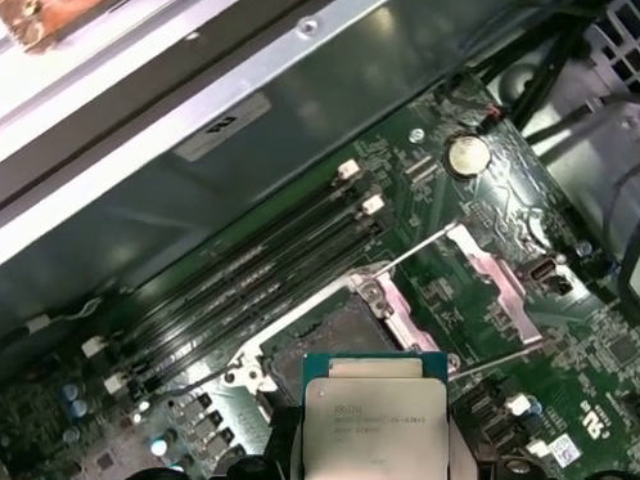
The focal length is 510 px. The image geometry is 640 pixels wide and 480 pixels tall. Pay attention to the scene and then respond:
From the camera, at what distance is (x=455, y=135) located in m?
0.249

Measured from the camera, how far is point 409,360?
0.157 m

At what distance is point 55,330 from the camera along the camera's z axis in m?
0.242

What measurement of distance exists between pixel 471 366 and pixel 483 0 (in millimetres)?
165

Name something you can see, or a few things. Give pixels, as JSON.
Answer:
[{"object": "cpu cover", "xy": [506, 287]}]

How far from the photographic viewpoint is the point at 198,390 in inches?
10.15

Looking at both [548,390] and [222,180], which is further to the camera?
[548,390]

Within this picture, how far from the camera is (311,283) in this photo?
255mm

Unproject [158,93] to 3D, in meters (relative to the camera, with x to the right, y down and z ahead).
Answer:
(-0.034, -0.031, 0.110)

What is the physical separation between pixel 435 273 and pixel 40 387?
0.676ft

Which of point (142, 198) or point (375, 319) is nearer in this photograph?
point (142, 198)

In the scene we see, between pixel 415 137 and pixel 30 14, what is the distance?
0.736 ft

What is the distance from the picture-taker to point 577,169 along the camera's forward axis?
0.264 metres

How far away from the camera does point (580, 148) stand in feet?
0.869

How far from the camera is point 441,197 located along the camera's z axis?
254 mm

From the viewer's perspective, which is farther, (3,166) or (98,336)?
(98,336)

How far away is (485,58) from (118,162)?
223 mm

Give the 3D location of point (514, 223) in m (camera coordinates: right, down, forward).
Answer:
(0.098, -0.008, 0.251)
